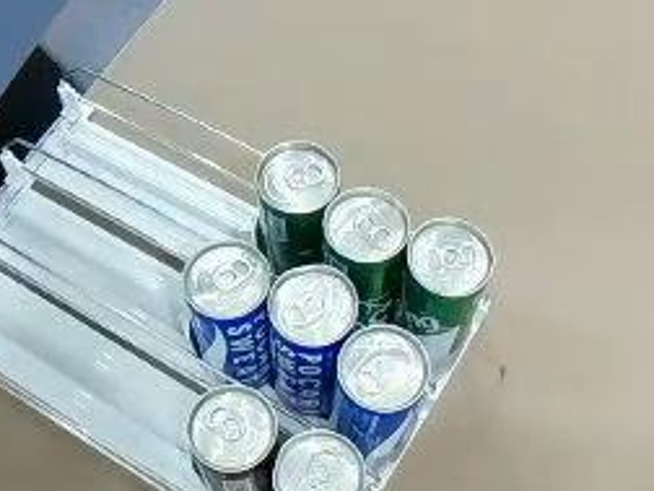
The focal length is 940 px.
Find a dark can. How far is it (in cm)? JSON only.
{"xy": [232, 422], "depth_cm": 52.4}
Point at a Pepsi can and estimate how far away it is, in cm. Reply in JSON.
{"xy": [227, 279], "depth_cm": 53.6}
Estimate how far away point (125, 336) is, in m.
0.68
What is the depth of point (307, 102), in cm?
73.9
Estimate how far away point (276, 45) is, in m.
0.76
